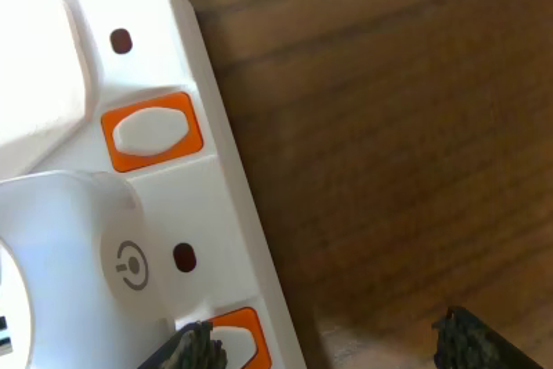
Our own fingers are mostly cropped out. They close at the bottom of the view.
Side offset from my fingertips to the white plug near x=0, y=68? Use meters. Roughly is fine. Reply in plain English. 0.08 meters left or so.
What distance along the pointing axis separates the jaws from the orange switch near x=148, y=122? Use meters. Roughly is fine. Reply in plain English. About 0.03 meters, forward only.
How far must the end effector travel sideways and vertically to aim directly at the orange switch near x=148, y=122? Use meters. Roughly is fine. Reply in plain English. Shift 0.04 meters left and 0.04 meters up.
camera to the white plug near x=0, y=68 distance pls
Use meters. Roughly is fine. Reply in plain English. Roughly 0.11 meters.
